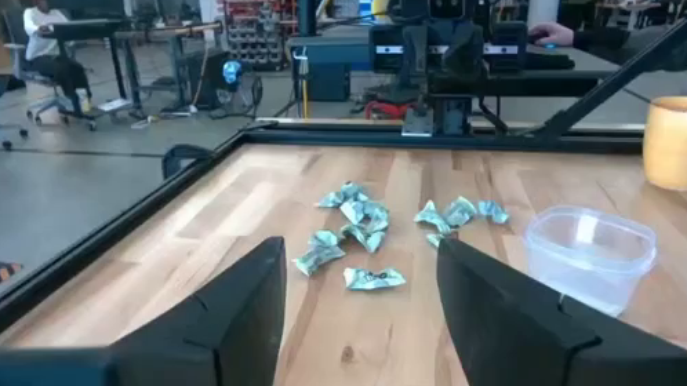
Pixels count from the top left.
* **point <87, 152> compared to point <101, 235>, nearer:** Point <101, 235>
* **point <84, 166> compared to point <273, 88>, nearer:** Point <84, 166>
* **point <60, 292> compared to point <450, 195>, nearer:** Point <60, 292>
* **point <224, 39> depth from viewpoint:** 3.78 meters
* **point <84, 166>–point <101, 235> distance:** 2.97 meters
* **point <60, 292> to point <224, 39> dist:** 3.79 meters
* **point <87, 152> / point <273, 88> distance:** 1.60 meters
